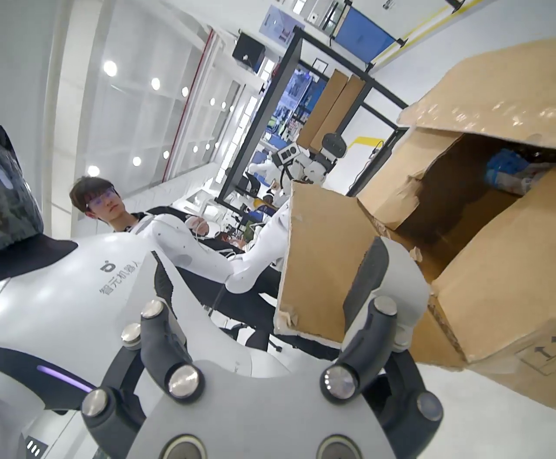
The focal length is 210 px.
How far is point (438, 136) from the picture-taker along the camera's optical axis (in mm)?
239

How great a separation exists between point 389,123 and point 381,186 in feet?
3.441

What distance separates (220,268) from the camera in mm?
705

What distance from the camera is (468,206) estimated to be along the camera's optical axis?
1.014ft

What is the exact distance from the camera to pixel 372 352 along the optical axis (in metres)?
0.062

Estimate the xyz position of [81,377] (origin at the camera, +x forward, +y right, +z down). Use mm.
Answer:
(246, -243, 180)

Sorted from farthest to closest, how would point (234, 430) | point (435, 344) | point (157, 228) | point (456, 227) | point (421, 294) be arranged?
point (157, 228) → point (456, 227) → point (435, 344) → point (421, 294) → point (234, 430)

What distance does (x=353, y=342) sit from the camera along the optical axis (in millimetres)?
66

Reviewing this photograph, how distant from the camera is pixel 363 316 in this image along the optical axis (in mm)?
74

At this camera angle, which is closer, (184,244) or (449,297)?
(449,297)

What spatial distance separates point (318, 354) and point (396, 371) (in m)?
1.094

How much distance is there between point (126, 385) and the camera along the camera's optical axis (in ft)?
0.226

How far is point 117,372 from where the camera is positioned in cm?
6.9

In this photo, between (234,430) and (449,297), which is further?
(449,297)

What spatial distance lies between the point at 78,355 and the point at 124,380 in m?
0.289

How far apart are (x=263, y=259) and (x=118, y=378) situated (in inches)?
25.67

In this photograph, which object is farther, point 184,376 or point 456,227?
point 456,227

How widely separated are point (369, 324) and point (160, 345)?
0.223 ft

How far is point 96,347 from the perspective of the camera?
0.858ft

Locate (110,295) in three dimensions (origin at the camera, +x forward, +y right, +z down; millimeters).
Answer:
(297, -239, 91)

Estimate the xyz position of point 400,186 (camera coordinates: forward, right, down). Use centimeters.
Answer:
(25.2, 15.2, -5.5)

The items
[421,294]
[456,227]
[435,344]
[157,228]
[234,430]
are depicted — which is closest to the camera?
[234,430]

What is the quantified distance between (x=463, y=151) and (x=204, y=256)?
2.133 feet
